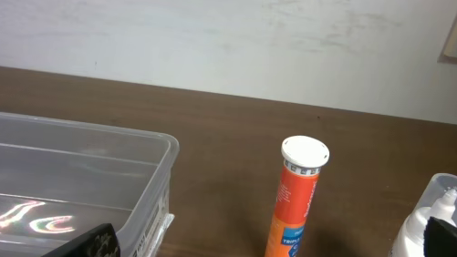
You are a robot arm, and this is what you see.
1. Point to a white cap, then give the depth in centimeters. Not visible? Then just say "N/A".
(294,209), 22.3 centimeters
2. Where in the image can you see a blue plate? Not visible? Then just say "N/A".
N/A
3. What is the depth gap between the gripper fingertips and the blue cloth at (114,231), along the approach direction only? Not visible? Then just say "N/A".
N/A
